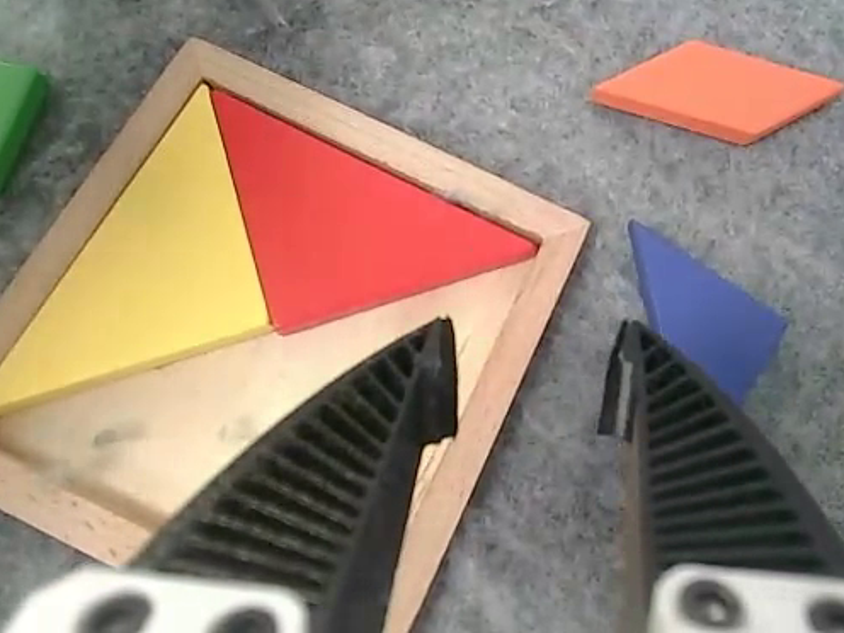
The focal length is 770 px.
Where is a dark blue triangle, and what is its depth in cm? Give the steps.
Location: (717, 325)
Opposite edges: (638, 272), (768, 365)
Apparent size = sqrt((768 - 638)^2 + (365 - 272)^2) = 160 px
Actual size ≈ 4.0 cm
Distance = focal length * actual size / apparent size = 770 * 4.0 / 160 = 19.2 cm
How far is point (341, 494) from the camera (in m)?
0.091
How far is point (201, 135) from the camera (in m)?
0.207
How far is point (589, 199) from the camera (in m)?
0.220
